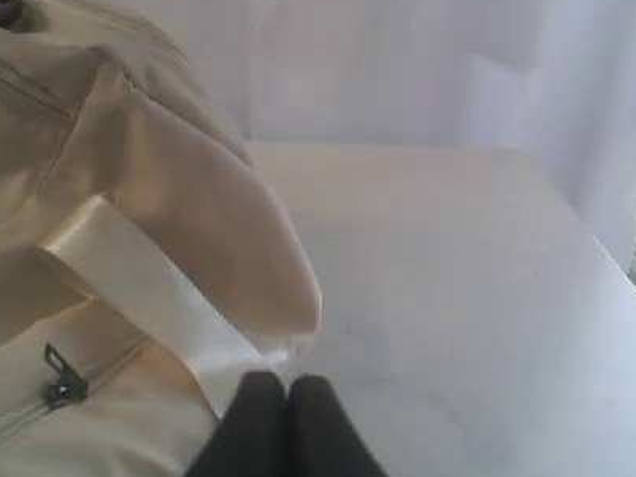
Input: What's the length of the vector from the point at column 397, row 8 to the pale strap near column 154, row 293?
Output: 40.4 cm.
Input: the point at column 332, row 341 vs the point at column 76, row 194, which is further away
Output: The point at column 332, row 341.
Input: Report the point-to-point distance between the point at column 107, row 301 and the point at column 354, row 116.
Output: 41.2 cm.
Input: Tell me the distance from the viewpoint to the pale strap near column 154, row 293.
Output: 33.3 cm.
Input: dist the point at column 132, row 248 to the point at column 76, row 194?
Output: 4.8 cm.
